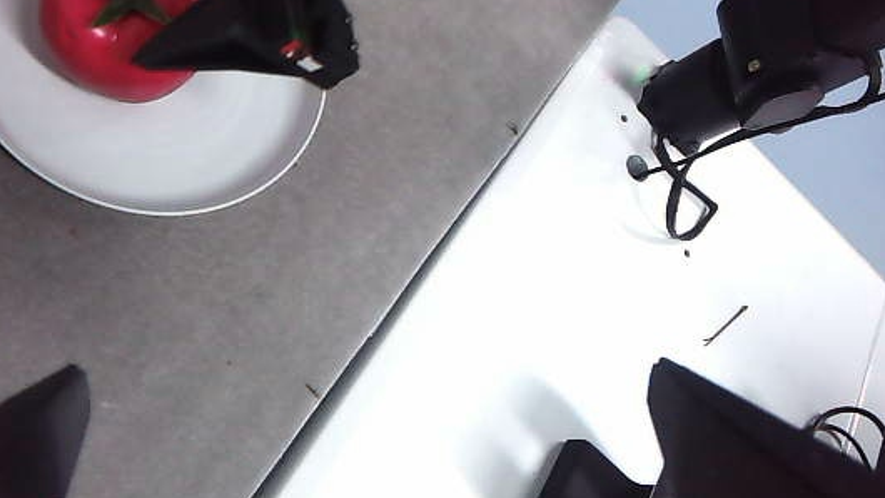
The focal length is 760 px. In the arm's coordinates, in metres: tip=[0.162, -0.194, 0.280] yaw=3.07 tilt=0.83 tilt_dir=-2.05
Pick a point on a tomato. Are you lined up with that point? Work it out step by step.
Tomato: at (116, 7)
Spot straight below the gripper: (151, 465)
Offset right in the image ~ -0.044 m
Offset up in the image ~ 0.191 m
Image right, in the arm's axes = (cos(yaw), sin(yaw)) = (cos(3.07), sin(3.07)) = (-0.997, 0.072)
Image up, in the arm's axes = (-sin(yaw), cos(yaw)) = (-0.072, -0.997)
Move = offset right * image right + offset up * image up = -0.044 * (-0.997, 0.072) + 0.191 * (-0.072, -0.997) = (0.030, -0.194) m
Target = tip + move = (0.162, -0.194) + (0.030, -0.194) = (0.192, -0.388) m
Distance to move = sqrt(0.030**2 + (-0.194)**2) = 0.196 m
Lined up (within 0.02 m)? 0.196 >= 0.02, so no
